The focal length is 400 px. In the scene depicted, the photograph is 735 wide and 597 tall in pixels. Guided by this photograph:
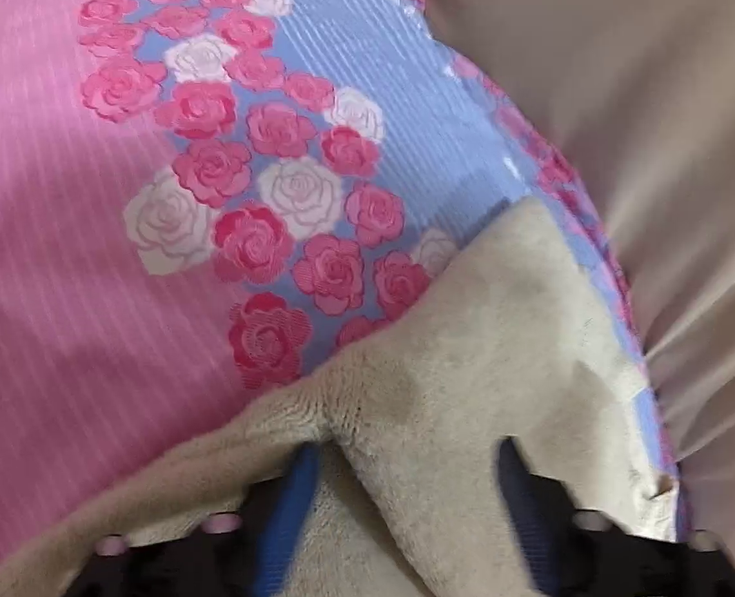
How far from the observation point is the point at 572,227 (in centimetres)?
34.2

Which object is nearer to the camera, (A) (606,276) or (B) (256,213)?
(B) (256,213)

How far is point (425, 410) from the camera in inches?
5.85

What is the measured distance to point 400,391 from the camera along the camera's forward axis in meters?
0.14

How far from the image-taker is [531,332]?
0.20 metres

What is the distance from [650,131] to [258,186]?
33.3 cm

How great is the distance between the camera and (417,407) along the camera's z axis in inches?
5.76

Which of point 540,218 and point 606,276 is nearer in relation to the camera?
point 540,218

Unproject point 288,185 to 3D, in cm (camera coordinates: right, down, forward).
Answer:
(-3.3, -4.6, 15.6)

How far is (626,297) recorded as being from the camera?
378mm

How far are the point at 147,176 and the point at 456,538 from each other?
184 millimetres

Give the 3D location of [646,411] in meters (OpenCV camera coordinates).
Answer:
(0.311, 0.119, 0.349)

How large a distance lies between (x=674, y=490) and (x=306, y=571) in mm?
399

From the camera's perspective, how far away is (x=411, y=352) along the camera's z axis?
0.503 ft

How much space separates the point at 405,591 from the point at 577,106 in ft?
1.30

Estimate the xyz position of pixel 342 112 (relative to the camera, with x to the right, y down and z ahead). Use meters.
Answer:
(-0.014, -0.093, 0.183)

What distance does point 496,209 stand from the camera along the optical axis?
0.24m

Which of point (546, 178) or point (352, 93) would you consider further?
point (546, 178)

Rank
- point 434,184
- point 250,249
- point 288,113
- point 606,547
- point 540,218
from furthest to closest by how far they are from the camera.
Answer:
point 540,218
point 434,184
point 288,113
point 250,249
point 606,547

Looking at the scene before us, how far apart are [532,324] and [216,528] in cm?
18.9

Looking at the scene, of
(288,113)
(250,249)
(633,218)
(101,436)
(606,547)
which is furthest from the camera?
(633,218)

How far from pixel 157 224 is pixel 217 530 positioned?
0.329ft

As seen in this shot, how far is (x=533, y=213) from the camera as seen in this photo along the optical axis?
240 mm
